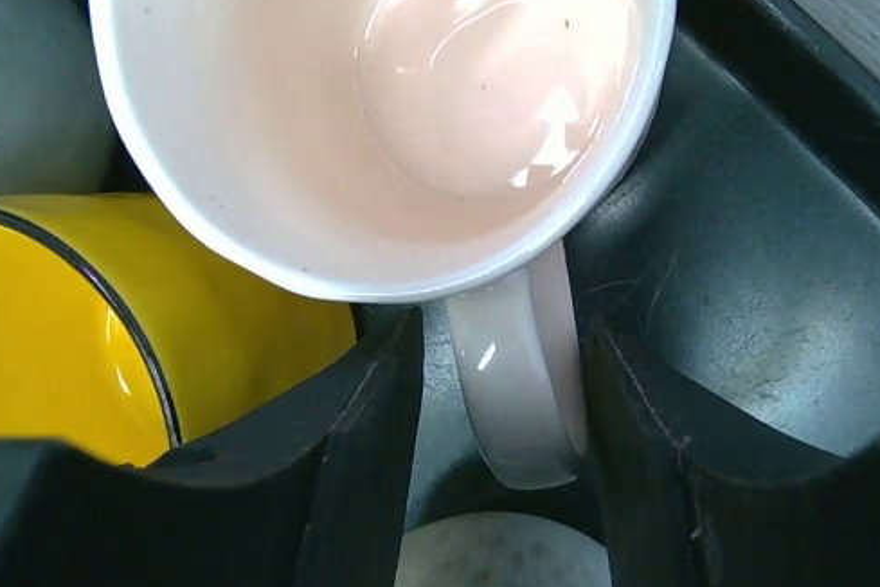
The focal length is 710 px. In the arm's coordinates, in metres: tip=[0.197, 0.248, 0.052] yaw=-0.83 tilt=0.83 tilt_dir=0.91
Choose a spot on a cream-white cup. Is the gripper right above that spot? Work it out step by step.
Cream-white cup: at (224, 139)
Spot straight below the gripper: (501, 326)
Offset right in the picture ≈ -0.041 m
Offset up in the picture ≈ 0.037 m
Picture right, in the arm's axes = (cos(yaw), sin(yaw)) = (cos(-0.83), sin(-0.83)) = (0.675, -0.738)
Picture up, in the arm's axes = (-sin(yaw), cos(yaw)) = (0.738, 0.675)
Move = offset right × picture right + offset up × picture up = -0.041 × (0.675, -0.738) + 0.037 × (0.738, 0.675) = (0.000, 0.055) m
Target = tip + move = (0.197, 0.248) + (0.000, 0.055) = (0.197, 0.303) m
Length of the move = √(0.000² + 0.055²) = 0.055 m
Lined up (within 0.02 m)? 0.055 ≥ 0.02, so no
